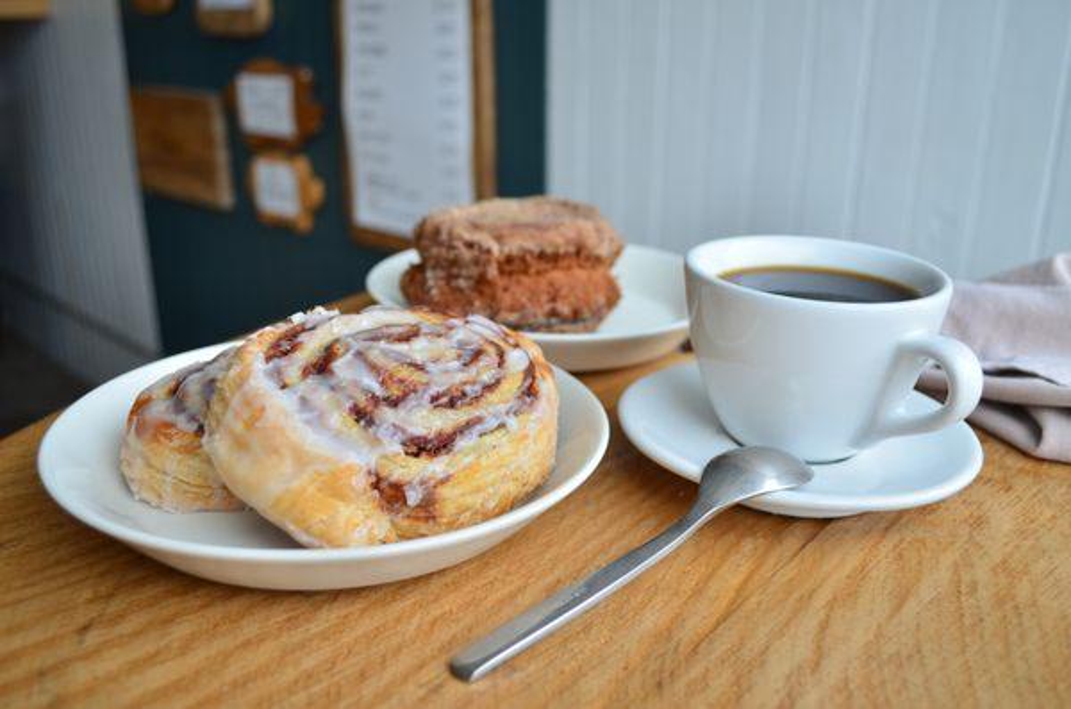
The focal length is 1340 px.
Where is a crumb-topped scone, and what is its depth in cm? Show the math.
Pixel: (518, 263)
Edge pixels: (411, 266), (611, 266)
Span in pixels = 611 - 411 = 200 px
Real span ~ 8.7 cm
Depth = focal length * real span / span in pixels = 1340 * 8.7 / 200 = 58.3 cm
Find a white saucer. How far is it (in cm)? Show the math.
Pixel: (257, 538)
Edge pixels: (49, 490), (579, 484)
Span in pixels = sqrt((579 - 49)**2 + (490 - 484)**2) = 530 px
Real span ~ 16.0 cm
Depth = focal length * real span / span in pixels = 1340 * 16.0 / 530 = 40.5 cm
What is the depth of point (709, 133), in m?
0.782
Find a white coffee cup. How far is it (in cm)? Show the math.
Pixel: (821, 347)
Edge pixels: (689, 315), (979, 383)
Span in pixels = sqrt((979 - 689)**2 + (383 - 315)**2) = 298 px
Real span ~ 9.9 cm
Depth = focal length * real span / span in pixels = 1340 * 9.9 / 298 = 44.5 cm
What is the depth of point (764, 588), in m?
0.408
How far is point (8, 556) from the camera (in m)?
0.407
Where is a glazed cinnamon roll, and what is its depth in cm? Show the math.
Pixel: (384, 425)
Edge pixels: (209, 433), (556, 415)
Span in pixels = sqrt((556 - 209)**2 + (433 - 415)**2) = 347 px
Real span ~ 10.3 cm
Depth = focal length * real span / span in pixels = 1340 * 10.3 / 347 = 39.8 cm
